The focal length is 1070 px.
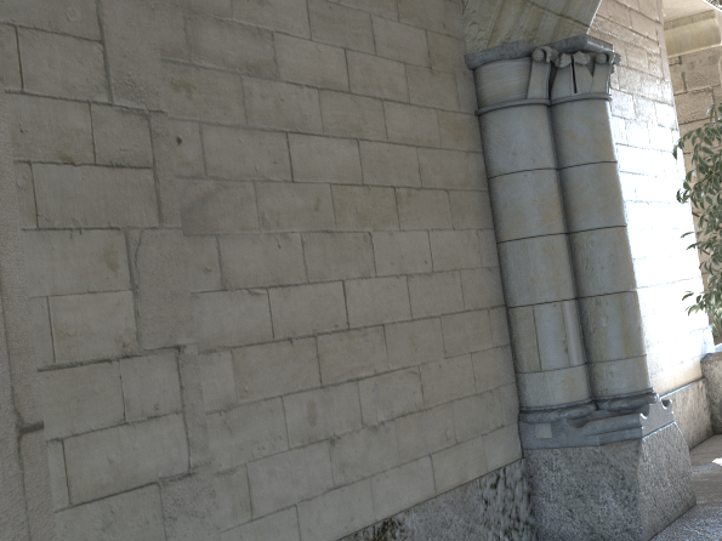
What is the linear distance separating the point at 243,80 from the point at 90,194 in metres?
0.63

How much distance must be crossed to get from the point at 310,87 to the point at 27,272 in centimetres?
113

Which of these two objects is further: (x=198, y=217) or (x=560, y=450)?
(x=560, y=450)

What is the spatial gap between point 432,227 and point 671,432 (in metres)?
1.22

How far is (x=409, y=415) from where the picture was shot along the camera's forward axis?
318 cm

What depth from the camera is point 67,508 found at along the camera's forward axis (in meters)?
2.12

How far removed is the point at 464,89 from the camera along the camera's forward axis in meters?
3.77

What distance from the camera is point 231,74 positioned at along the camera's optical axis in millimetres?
2706

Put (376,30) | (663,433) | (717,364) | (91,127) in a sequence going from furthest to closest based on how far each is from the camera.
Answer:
(717,364) > (663,433) > (376,30) > (91,127)

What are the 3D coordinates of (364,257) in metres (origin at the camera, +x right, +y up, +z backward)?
(0.01, 0.04, -3.10)

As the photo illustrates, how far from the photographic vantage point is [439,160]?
355 centimetres

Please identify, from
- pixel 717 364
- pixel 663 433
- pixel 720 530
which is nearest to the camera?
pixel 720 530

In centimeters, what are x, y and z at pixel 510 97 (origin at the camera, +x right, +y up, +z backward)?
(52, 60, -373)

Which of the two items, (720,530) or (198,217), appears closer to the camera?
(198,217)

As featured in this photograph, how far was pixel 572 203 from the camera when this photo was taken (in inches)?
148

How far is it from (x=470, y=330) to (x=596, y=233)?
60 cm

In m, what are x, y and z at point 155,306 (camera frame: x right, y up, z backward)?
(-0.45, -0.08, -2.38)

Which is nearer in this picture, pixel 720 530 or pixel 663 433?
pixel 720 530

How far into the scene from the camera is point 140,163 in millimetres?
2402

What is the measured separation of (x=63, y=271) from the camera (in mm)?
2184

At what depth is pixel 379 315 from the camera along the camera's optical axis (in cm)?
312

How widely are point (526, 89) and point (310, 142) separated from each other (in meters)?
1.10

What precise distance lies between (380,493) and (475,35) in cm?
170
